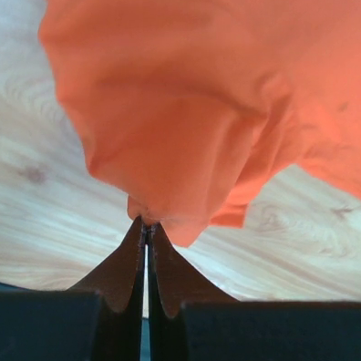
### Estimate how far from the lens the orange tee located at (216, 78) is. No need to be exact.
22 centimetres

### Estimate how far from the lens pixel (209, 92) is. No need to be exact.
22 centimetres

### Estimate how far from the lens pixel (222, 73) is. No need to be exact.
22 centimetres

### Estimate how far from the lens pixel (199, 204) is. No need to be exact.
25 centimetres

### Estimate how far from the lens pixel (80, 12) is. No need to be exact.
18 centimetres

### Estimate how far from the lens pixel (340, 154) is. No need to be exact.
28 centimetres

